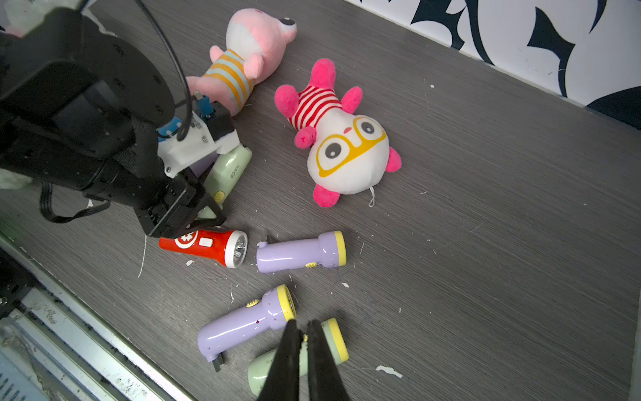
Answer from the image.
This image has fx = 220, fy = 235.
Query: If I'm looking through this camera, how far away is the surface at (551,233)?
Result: 34.5 centimetres
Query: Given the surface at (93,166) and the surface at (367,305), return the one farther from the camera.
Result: the surface at (367,305)
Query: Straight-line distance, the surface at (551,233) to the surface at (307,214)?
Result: 37.8 centimetres
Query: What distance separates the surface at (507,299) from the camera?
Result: 31.6 centimetres
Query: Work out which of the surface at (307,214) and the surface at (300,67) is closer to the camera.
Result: the surface at (307,214)
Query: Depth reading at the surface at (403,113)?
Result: 40.8 centimetres
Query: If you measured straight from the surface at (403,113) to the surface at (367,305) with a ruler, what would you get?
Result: 31.4 centimetres
